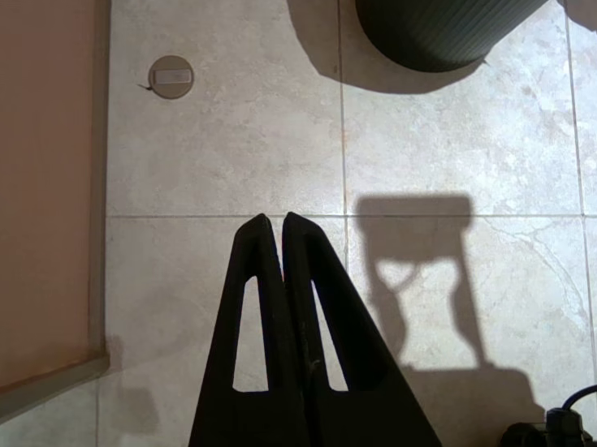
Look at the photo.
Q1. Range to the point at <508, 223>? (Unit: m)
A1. 0.715 meters.

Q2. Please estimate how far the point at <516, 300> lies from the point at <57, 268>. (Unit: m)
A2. 0.557 meters.

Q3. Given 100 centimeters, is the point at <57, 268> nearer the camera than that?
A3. Yes.

